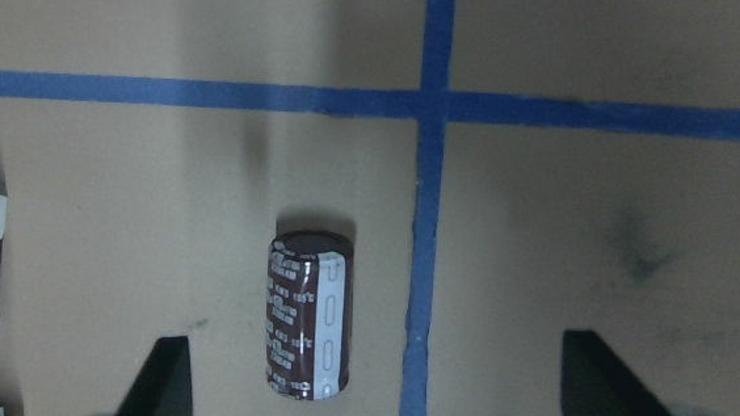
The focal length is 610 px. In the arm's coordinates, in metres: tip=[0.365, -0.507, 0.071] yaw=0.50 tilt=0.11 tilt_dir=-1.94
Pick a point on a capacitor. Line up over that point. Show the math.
Capacitor: pixel (310, 314)
Where the gripper would land: (372, 253)
Offset right in the picture: about -0.020 m
Offset up in the picture: about -0.010 m
Picture right, in the arm's axes = (cos(yaw), sin(yaw)) = (cos(0.50), sin(0.50)) = (0.878, 0.479)
Picture up, in the arm's axes = (-sin(yaw), cos(yaw)) = (-0.479, 0.878)
Move = offset right * picture right + offset up * picture up = -0.020 * (0.878, 0.479) + (-0.010) * (-0.479, 0.878) = (-0.013, -0.018) m
Target = tip + move = (0.365, -0.507) + (-0.013, -0.018) = (0.352, -0.525) m
Length of the move = sqrt((-0.013)^2 + (-0.018)^2) = 0.022 m
Lined up before moving (within 0.02 m)? 0.022 >= 0.02, so no
